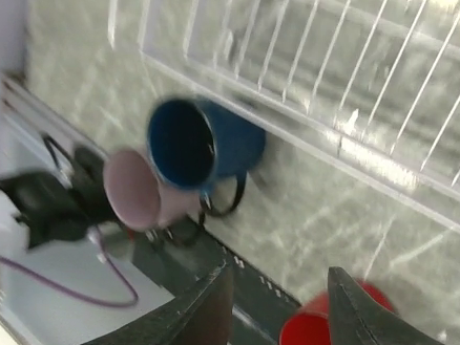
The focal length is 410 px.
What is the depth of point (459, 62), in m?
0.320
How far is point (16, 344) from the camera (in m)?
0.932
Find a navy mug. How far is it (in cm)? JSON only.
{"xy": [202, 145], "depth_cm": 45.0}
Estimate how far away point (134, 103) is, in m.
0.519
